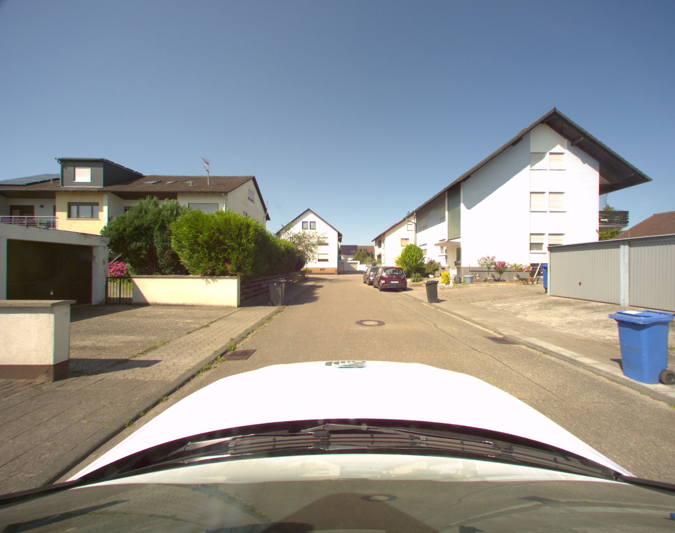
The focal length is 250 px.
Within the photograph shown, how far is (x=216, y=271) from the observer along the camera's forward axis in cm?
927

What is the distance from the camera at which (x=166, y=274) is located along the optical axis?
1086 cm

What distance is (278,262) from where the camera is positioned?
14880 mm

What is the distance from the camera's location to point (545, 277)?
11365 millimetres

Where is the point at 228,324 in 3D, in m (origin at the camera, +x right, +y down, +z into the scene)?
(-3.02, 1.57, 6.69)

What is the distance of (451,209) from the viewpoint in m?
18.8

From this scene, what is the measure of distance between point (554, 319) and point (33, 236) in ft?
49.0

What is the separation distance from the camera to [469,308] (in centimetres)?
932

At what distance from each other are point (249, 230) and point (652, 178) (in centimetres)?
2464

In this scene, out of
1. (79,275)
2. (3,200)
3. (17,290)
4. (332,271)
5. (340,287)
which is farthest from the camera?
(332,271)

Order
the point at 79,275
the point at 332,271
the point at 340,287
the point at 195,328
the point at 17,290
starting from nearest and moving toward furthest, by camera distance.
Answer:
1. the point at 195,328
2. the point at 17,290
3. the point at 79,275
4. the point at 340,287
5. the point at 332,271

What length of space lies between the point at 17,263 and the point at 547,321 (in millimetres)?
14834

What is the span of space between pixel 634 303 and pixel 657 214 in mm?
32702

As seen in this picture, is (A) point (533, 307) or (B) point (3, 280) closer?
(B) point (3, 280)

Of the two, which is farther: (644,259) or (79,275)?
(79,275)

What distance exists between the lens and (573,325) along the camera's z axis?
21.1 feet

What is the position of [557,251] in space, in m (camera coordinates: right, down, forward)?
(8.76, -0.56, 10.26)

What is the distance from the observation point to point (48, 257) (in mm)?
7731

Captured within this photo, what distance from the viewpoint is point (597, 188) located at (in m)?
17.0

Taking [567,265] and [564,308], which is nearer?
[564,308]

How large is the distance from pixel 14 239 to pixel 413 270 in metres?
20.7

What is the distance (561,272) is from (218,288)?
13330mm

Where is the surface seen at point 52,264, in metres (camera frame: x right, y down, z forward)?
(-9.00, -0.03, 7.86)
